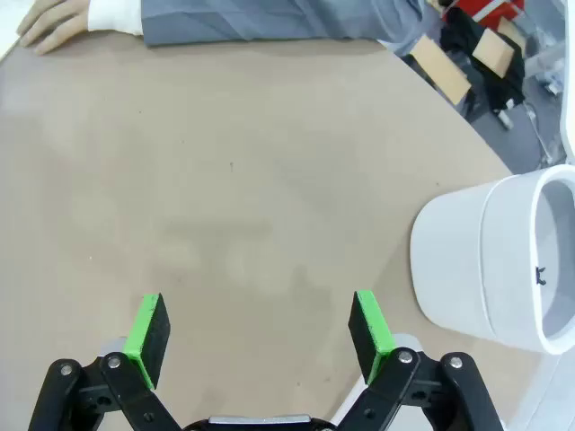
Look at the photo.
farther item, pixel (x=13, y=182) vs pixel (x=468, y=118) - pixel (x=468, y=118)
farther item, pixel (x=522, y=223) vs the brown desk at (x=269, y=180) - the brown desk at (x=269, y=180)
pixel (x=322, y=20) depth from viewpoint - 10.1 in
